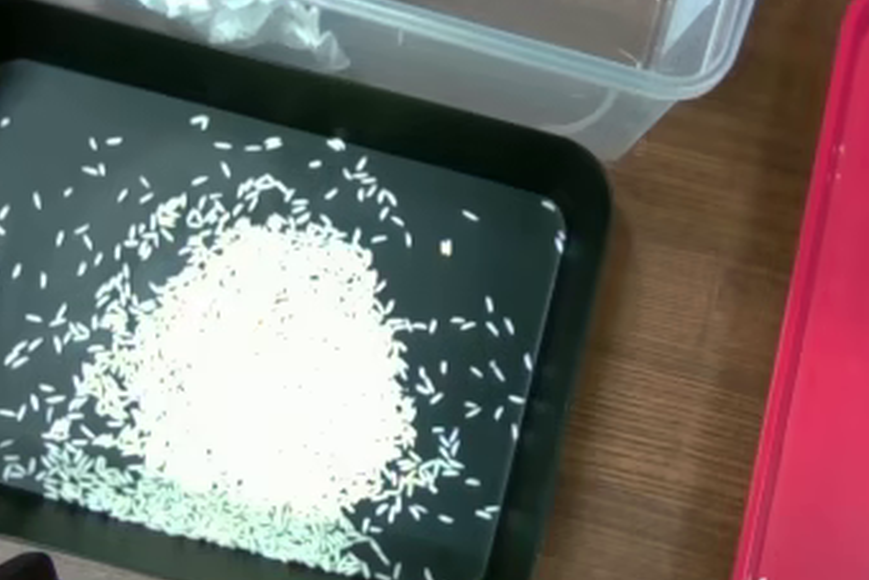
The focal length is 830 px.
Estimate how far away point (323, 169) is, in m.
0.343
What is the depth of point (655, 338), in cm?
34.4
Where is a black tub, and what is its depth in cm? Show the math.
Position in the image: (21, 80)
Edges: (120, 566), (252, 62)
Size in the image = √((252 − 120)² + (566 − 62)²) = 521 px
Actual size ≈ 19.7 cm
Distance from the camera = focal length × actual size ÷ size in the image = 830 × 19.7 ÷ 521 = 31.4 cm
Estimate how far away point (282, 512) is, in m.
0.318
